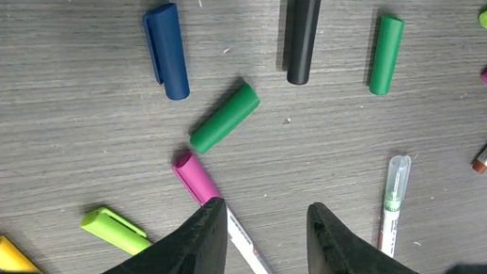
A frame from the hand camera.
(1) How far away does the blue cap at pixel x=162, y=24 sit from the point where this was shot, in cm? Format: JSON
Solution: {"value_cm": 16.3}
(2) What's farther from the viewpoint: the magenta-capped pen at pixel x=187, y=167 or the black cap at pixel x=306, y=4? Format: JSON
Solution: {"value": "magenta-capped pen"}
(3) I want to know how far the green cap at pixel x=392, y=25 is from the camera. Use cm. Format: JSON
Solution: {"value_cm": 19.8}
